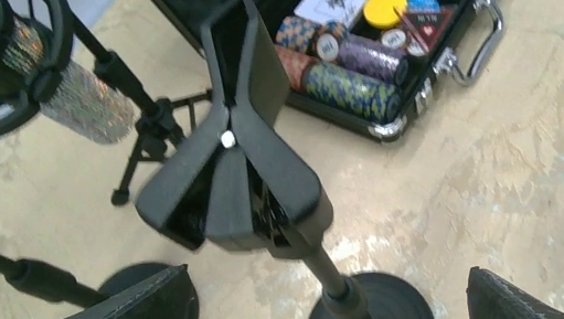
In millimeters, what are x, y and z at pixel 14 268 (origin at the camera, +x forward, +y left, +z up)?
(327, 170, -71)

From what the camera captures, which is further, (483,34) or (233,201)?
(483,34)

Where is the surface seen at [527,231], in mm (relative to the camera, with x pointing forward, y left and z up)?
(387, -215, -62)

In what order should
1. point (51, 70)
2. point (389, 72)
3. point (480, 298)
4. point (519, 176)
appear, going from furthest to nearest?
point (389, 72) → point (519, 176) → point (51, 70) → point (480, 298)

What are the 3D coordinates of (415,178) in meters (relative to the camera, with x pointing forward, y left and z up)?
(0.446, -0.129, -0.018)

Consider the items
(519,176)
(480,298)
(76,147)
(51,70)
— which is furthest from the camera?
(76,147)

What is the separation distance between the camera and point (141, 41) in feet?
2.179

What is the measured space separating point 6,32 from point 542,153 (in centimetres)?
41.5

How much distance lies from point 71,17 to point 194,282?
27.3 cm

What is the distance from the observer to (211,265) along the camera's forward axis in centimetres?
46.2

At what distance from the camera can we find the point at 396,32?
1.719 ft

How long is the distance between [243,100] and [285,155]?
2.4 cm

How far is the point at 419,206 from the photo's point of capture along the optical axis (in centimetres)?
42.9

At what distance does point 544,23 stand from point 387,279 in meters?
0.339

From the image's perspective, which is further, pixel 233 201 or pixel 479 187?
pixel 479 187

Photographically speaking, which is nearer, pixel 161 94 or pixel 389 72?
pixel 389 72

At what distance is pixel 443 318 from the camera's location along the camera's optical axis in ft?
1.217

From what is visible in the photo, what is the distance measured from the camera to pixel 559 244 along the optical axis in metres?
0.373

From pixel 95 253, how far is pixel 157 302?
417 millimetres

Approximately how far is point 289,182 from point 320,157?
1.197 ft

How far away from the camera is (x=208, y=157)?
5.43 inches

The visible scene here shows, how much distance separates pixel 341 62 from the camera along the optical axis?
0.505m

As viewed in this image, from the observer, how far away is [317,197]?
0.407 feet
